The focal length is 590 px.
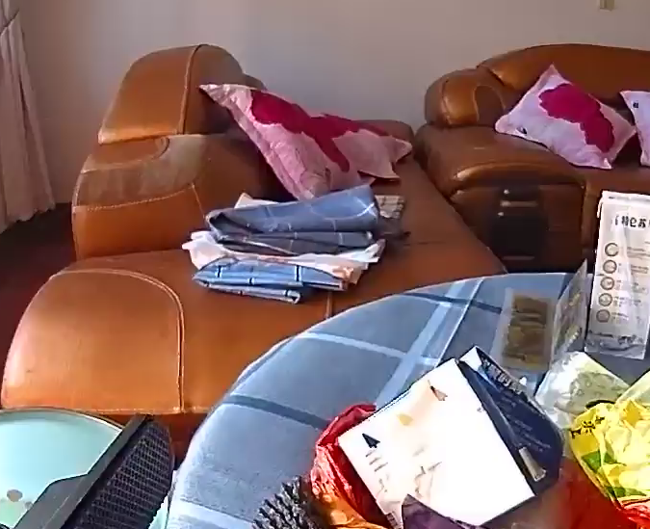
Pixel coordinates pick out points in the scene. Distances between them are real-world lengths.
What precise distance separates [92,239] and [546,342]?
3.694 ft

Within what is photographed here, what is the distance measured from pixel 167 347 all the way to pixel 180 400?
0.10m

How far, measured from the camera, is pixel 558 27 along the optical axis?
2545mm

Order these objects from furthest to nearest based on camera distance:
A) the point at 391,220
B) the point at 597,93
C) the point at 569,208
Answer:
the point at 597,93 > the point at 569,208 > the point at 391,220

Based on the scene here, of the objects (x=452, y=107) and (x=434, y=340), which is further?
(x=452, y=107)

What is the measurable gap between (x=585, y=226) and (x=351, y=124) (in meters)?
0.90

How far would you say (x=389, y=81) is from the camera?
264.5 centimetres

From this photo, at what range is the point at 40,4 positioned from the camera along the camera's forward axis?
7.974ft

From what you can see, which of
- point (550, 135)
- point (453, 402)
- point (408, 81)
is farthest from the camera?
point (408, 81)

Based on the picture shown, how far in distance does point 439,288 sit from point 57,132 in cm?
261.1

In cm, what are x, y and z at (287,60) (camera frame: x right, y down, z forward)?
(-18.7, -92.5, 260.4)

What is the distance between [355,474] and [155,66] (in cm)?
165.3

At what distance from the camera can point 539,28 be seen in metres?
2.55

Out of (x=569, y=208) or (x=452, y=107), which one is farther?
(x=452, y=107)

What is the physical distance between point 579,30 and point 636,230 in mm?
2612

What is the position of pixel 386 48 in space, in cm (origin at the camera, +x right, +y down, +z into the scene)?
(26.6, -98.7, 259.1)

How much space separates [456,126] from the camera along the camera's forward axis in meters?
2.36

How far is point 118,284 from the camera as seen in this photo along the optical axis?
1.12 m

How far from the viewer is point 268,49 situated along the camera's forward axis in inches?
101.75

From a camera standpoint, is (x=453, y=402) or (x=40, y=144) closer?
(x=453, y=402)

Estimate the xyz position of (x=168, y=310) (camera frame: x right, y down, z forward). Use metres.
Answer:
(-0.284, 0.083, 1.045)

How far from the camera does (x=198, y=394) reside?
92.9 cm

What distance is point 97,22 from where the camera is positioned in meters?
2.49
